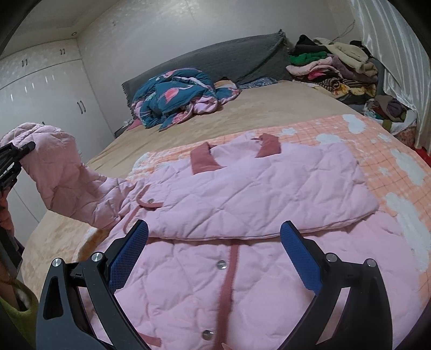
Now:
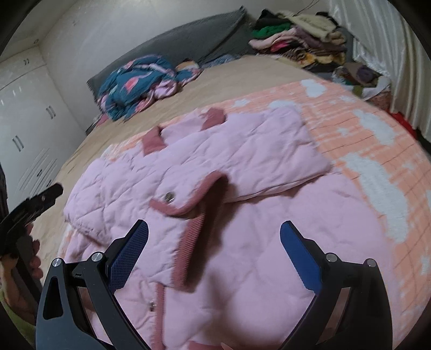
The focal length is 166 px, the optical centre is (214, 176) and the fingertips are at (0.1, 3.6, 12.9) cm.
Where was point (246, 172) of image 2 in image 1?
[314, 207]
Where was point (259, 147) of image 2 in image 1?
[324, 184]
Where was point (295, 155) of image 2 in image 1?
[353, 194]
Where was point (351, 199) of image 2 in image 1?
[394, 235]
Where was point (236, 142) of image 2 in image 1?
[302, 176]
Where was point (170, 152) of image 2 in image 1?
[229, 174]
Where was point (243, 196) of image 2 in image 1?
[311, 229]
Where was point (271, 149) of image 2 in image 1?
[334, 187]
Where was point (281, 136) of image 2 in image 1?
[342, 175]
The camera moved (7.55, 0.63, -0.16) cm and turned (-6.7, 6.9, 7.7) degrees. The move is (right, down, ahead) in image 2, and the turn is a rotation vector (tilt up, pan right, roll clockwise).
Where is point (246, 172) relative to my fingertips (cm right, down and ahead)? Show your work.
Same point in image 1: (314, 207)
Lens distortion: too large to triangulate
Depth ≈ 21.9 cm
Right of the camera = (x − centre x) × depth / focal length = (246 − 214) × 21.9 / 166 = 4.2 cm
Down from the camera = (y − centre y) × depth / focal length = (172 − 176) × 21.9 / 166 = -0.5 cm
Offset = (right, down, depth) − fingertips = (4.2, -0.5, 21.9) − (0.1, 3.6, 12.9) = (4.1, -4.1, 9.0) cm
Between the fingers? no
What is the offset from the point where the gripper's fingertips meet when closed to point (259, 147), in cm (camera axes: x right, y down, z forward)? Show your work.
Same point in image 1: (324, 184)
Lens distortion: too large to triangulate
Depth ≈ 23.7 cm
Right of the camera ≈ 6.7 cm
Down from the camera ≈ -4.3 cm
Offset = (right, down, depth) − fingertips = (6.7, -4.3, 23.7) − (0.1, 3.6, 12.9) = (6.6, -7.9, 10.8) cm
Between the fingers? no
